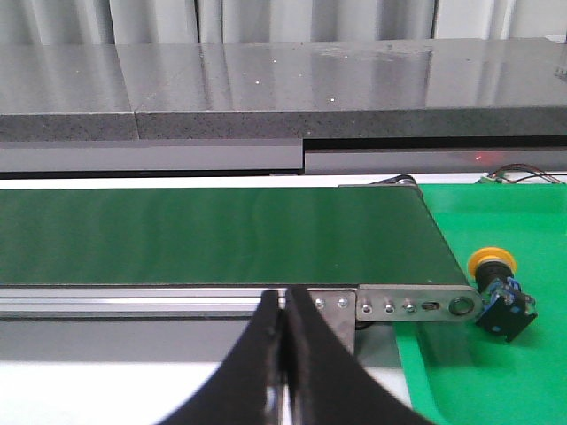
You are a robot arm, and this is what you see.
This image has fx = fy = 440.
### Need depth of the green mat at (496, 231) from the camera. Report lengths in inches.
It's about 18.5 inches away.

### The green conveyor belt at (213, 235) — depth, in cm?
Approximately 35.1 centimeters.

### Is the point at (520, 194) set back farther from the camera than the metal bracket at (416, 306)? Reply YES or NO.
YES.

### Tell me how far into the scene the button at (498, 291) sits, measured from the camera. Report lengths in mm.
323 millimeters, roughly.

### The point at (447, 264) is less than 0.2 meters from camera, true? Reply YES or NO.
NO.

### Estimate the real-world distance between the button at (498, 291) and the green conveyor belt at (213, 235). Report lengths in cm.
I get 21.9 centimeters.

